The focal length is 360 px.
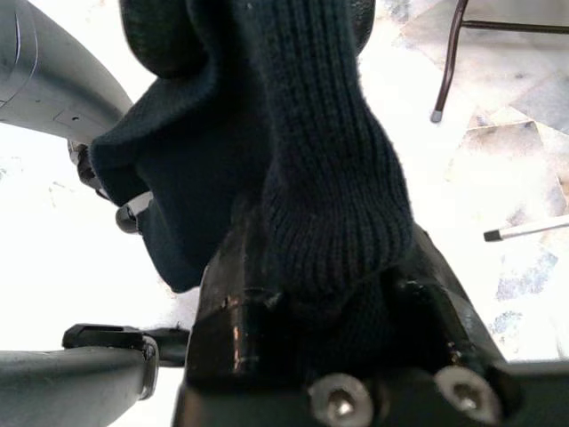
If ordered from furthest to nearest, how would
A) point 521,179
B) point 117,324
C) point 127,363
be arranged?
point 521,179 → point 117,324 → point 127,363

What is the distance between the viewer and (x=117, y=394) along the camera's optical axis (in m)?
0.336

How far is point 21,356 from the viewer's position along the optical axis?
0.848 feet

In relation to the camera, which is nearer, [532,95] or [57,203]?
[57,203]

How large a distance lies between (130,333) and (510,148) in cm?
92.5

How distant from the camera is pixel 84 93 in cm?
28.6

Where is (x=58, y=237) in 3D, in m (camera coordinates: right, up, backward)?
(-0.464, -0.056, -0.731)

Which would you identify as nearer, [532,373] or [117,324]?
[532,373]

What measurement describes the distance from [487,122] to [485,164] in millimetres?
120

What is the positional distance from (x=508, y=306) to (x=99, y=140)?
0.866m

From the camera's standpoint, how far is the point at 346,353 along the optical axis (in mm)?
61

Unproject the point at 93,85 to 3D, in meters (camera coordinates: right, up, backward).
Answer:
(-0.156, 0.102, -0.293)

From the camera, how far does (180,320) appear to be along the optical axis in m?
0.688

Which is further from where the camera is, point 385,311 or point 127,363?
point 127,363

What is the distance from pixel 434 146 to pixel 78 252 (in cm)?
83.2

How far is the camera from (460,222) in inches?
31.88

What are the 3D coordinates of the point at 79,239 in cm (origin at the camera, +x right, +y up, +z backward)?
(-42.0, -6.2, -73.2)

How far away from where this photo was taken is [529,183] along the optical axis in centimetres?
85.5

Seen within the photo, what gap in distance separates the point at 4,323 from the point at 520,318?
3.369 ft

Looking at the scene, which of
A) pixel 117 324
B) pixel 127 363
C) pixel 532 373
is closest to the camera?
pixel 532 373

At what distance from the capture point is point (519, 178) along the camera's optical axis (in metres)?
0.858

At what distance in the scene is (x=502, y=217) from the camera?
82.2 cm
